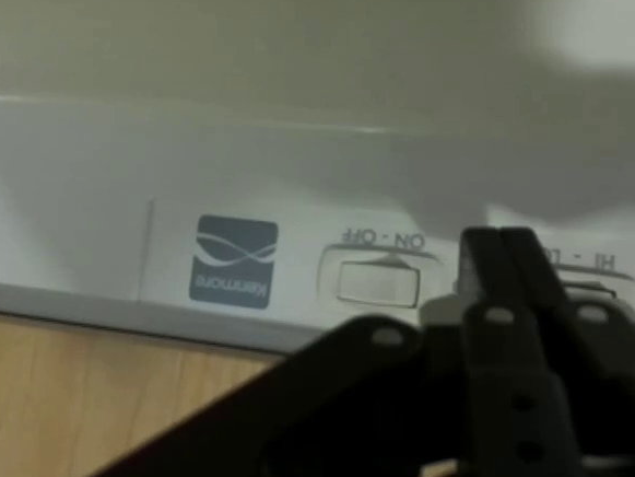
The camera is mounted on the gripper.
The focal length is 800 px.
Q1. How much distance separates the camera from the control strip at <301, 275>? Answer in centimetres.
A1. The camera is 20.6 centimetres from the control strip at <301, 275>.

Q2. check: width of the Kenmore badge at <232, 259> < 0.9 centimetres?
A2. no

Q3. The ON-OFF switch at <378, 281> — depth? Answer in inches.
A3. Somewhere near 7.9 inches.

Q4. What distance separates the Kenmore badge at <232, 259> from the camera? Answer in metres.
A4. I'd estimate 0.211 metres.

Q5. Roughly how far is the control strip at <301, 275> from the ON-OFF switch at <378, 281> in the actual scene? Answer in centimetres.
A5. Somewhere around 2.1 centimetres.

